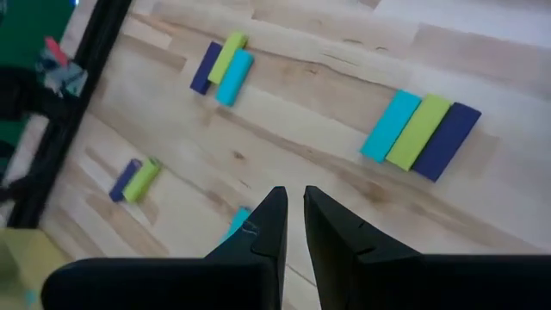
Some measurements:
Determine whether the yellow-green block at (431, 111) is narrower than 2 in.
yes
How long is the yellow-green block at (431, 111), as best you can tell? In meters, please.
Around 0.076 m long.
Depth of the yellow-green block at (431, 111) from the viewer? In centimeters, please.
Estimated at 26.9 cm.
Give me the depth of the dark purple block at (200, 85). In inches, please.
15.9 in, roughly.
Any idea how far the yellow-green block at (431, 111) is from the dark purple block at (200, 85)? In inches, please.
Just about 11.7 in.
